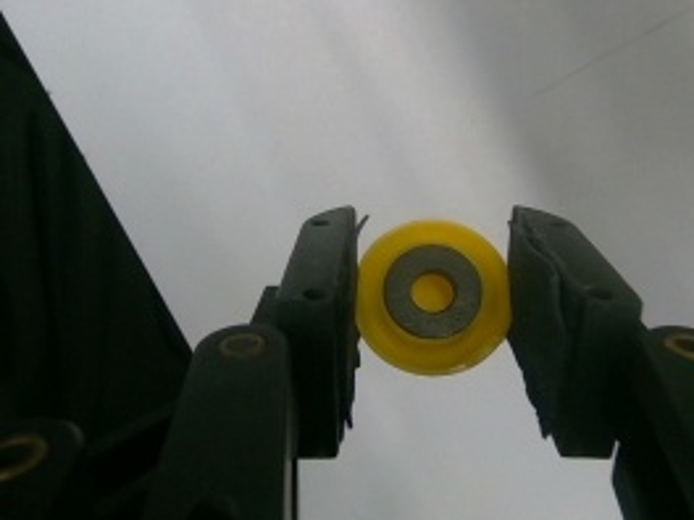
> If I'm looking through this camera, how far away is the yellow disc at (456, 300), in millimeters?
It's about 88 millimeters away.
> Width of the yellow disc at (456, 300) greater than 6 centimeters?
No.
